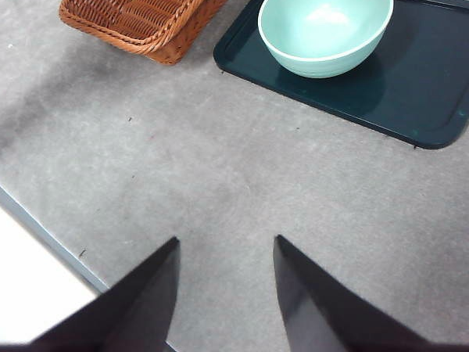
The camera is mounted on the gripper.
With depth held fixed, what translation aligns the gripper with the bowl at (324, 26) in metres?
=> Before approaching the bowl at (324, 26), the arm must first move 0.11 meters to the right and 0.07 meters up.
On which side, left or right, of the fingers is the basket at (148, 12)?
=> Measured against the claw, the basket at (148, 12) lies left.
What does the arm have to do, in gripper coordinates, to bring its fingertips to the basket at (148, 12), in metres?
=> Measured from the fingertips in the tool frame, the basket at (148, 12) lies 0.10 meters to the left, 0.09 meters up and 0.42 meters forward.
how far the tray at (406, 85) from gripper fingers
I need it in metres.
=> Distance from the claw tips to the tray at (406, 85) is estimated at 0.28 meters.
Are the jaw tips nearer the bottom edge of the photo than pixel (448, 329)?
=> No.
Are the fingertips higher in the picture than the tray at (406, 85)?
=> No.
